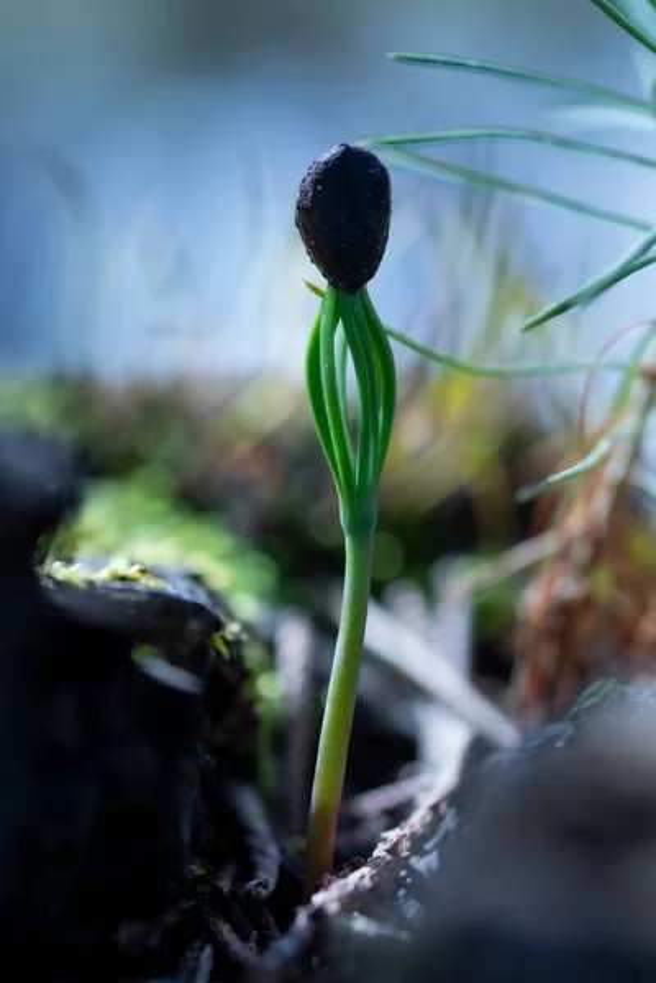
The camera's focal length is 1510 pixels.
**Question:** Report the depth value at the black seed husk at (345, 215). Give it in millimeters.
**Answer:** 87 millimeters

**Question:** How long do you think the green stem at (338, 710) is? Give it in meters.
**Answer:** 0.023 meters

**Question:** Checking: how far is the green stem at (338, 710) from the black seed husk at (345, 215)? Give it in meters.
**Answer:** 0.030 meters

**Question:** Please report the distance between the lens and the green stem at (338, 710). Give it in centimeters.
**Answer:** 9.3 centimeters

